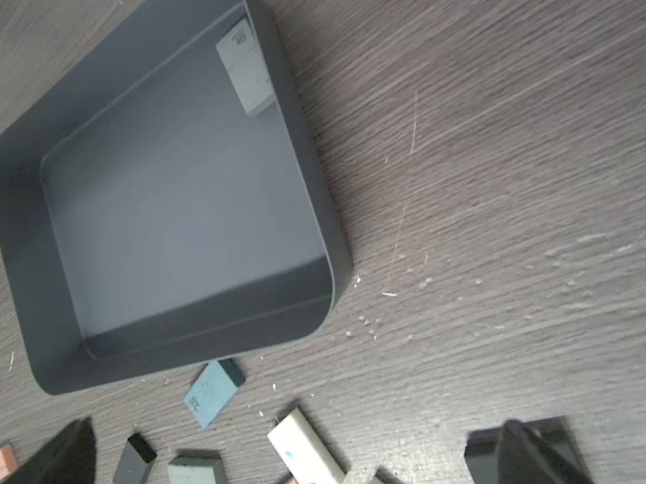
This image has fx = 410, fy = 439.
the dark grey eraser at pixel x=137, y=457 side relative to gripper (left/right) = left
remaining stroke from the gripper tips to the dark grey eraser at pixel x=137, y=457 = 14 cm
